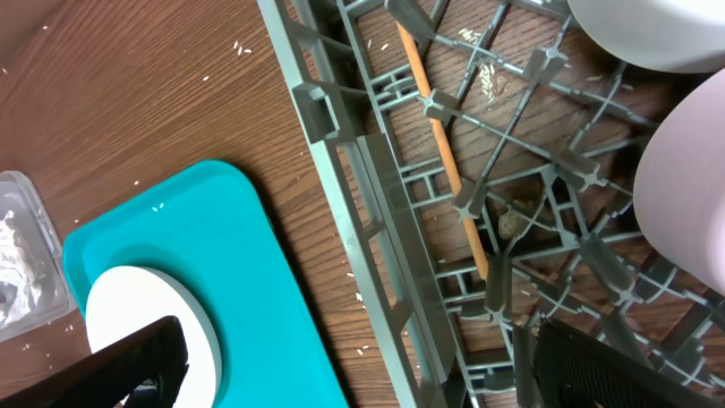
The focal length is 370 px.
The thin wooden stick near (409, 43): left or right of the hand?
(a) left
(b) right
(b)
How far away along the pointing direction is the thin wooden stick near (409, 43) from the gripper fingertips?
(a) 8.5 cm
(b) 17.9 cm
(b)
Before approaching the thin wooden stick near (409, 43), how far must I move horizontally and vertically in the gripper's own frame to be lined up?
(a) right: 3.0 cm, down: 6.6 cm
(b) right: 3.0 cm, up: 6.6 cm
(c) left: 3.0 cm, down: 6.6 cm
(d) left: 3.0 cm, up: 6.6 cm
(b)
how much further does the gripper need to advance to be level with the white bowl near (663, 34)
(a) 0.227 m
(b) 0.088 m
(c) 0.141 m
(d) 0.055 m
(b)
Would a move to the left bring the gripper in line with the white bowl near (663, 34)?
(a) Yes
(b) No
(b)
